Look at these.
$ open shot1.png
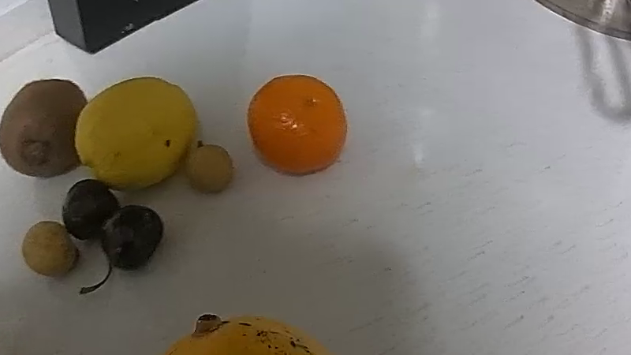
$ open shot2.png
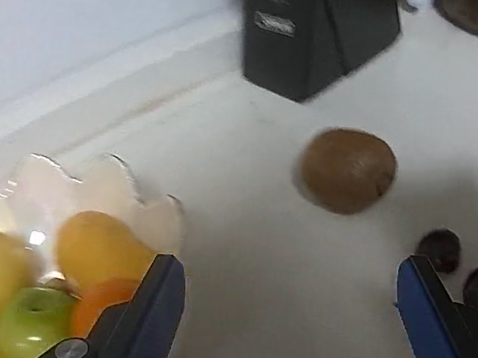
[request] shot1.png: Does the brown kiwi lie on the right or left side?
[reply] left
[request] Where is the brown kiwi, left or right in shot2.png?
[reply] right
